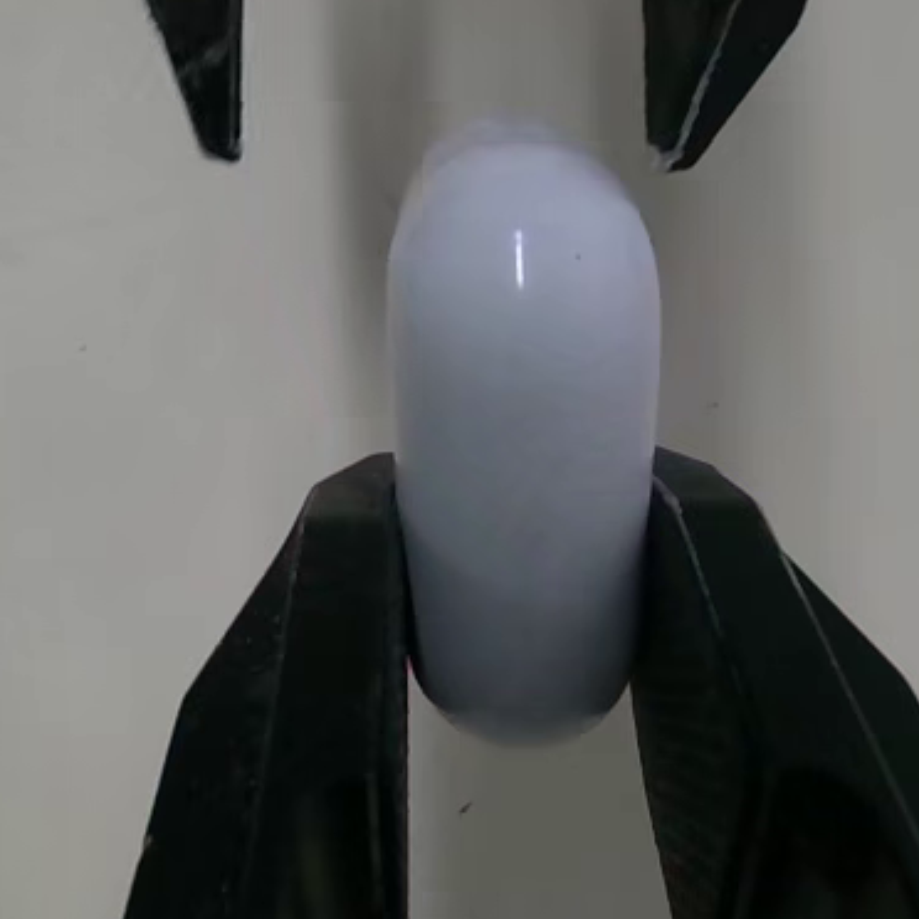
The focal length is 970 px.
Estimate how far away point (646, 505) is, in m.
0.077
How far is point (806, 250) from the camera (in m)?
0.182
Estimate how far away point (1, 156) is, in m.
0.178
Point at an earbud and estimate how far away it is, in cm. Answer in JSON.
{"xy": [524, 272], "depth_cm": 7.0}
